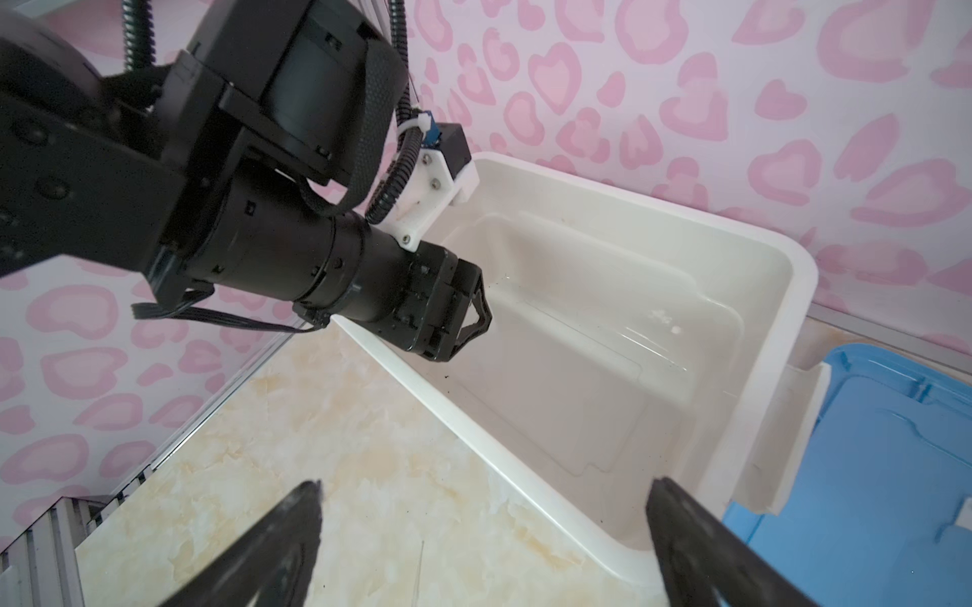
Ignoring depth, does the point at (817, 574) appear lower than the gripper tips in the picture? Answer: yes
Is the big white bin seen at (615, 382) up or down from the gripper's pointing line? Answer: down
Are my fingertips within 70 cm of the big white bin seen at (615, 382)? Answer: yes
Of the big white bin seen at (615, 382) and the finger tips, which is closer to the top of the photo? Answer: the big white bin seen at (615, 382)
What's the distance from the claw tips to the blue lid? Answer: 36.6 cm
